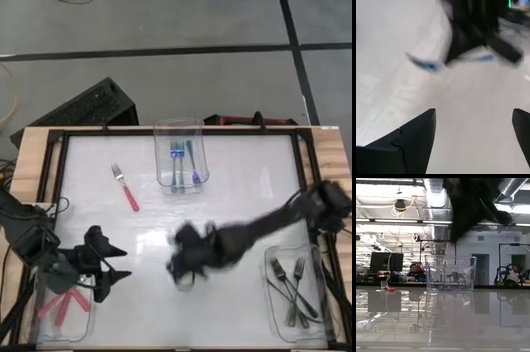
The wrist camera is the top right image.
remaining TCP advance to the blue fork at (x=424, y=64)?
The blue fork at (x=424, y=64) lies ahead of the gripper tips, along the gripper axis, by 12.0 inches.
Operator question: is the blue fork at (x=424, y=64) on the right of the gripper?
No.
